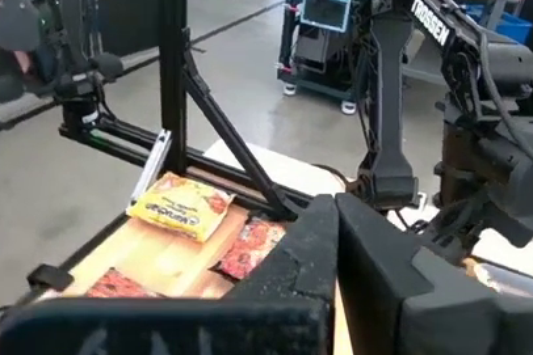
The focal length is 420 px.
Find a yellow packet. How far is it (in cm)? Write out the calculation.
Position in the image: (180, 206)
Endpoints: (146, 191), (221, 220)
Span in pixels = √((221 - 146)² + (220 - 191)²) = 80 px
True span ≈ 13.6 cm
Distance from the camera = focal length × true span / span in pixels = 420 × 13.6 / 80 = 71.4 cm
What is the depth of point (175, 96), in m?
0.691
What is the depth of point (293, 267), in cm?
6.6
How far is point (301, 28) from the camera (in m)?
2.803
